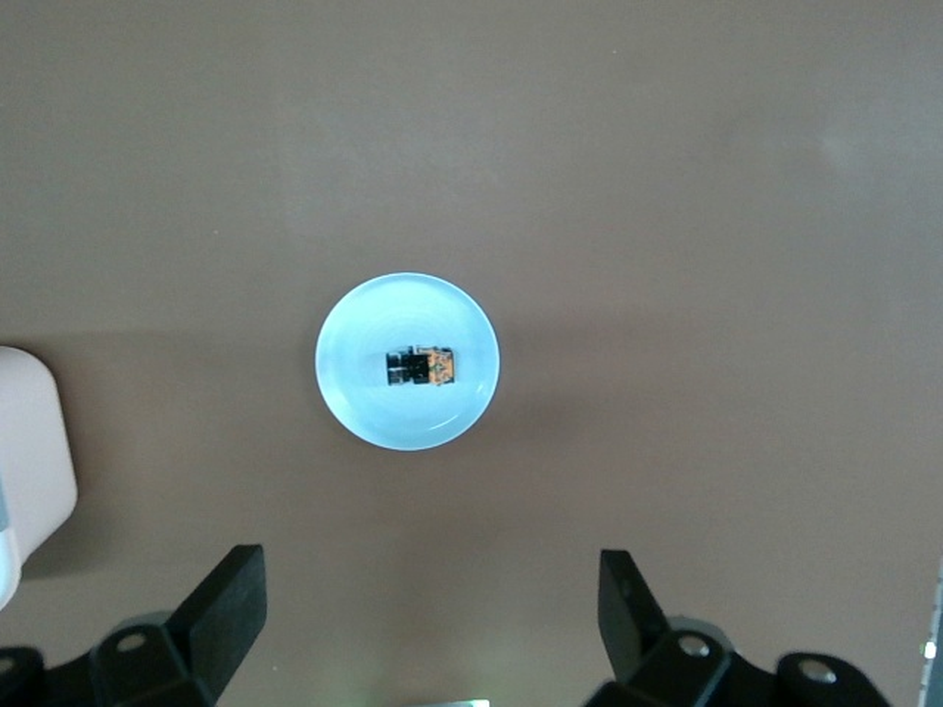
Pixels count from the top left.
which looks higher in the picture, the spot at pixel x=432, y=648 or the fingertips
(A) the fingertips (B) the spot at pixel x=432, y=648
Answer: A
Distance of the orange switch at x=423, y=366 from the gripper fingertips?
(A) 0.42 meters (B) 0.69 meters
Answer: A
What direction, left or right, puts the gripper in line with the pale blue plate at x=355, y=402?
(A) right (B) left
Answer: B
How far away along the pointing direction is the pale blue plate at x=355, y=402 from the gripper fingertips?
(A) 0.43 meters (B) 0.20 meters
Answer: A
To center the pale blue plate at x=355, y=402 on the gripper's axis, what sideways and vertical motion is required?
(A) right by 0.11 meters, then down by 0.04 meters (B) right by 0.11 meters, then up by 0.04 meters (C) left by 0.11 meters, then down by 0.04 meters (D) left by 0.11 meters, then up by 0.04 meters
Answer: C
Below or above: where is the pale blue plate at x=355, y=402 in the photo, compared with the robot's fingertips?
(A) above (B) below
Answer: A
